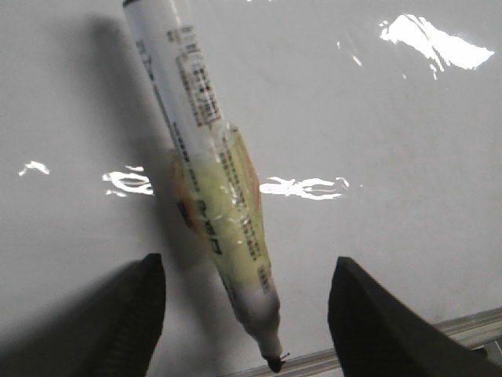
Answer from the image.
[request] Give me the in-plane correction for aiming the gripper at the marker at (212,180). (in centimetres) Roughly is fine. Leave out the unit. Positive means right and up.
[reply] (-1, +3)
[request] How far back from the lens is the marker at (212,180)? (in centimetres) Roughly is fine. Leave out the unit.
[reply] 11
